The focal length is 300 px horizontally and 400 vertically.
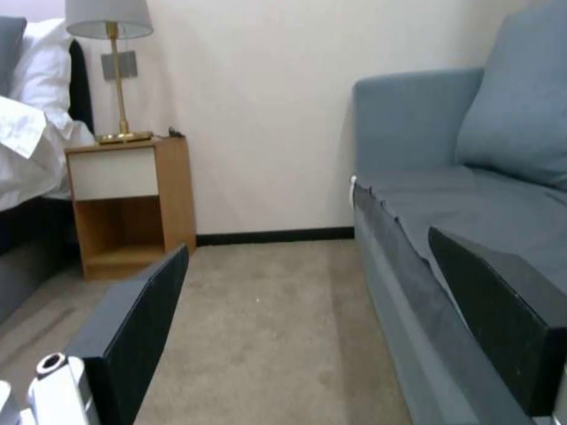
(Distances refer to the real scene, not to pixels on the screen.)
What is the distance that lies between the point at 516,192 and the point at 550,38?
15.59 inches

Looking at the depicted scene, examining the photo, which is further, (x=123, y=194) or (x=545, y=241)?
(x=123, y=194)

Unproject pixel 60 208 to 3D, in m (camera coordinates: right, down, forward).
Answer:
(-0.958, -0.014, 1.301)

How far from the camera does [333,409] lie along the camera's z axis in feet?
2.205

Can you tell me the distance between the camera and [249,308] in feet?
3.486

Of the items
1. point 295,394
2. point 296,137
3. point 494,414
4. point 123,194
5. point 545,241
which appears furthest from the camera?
point 296,137

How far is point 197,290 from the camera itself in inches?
47.11

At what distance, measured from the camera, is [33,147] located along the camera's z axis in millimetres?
986

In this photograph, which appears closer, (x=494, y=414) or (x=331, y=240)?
(x=494, y=414)

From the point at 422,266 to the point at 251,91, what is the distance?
3.940ft

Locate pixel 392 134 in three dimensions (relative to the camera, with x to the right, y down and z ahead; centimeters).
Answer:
(46.7, -24.9, 128.7)

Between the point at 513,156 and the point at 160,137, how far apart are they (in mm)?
1377

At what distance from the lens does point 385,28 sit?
137.2cm

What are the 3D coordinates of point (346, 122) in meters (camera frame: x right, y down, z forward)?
(0.307, -0.327, 1.461)

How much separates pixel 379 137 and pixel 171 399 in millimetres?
1064

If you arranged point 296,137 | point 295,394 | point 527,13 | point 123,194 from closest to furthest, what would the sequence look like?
point 295,394
point 527,13
point 123,194
point 296,137

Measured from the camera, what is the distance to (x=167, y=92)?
59.42 inches

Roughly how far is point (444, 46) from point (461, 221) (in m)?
1.067

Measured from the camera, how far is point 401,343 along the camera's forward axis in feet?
1.700

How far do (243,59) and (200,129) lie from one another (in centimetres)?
33.4

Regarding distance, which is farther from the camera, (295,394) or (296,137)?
(296,137)

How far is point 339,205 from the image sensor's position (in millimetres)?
1536

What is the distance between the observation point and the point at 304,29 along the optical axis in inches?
55.24
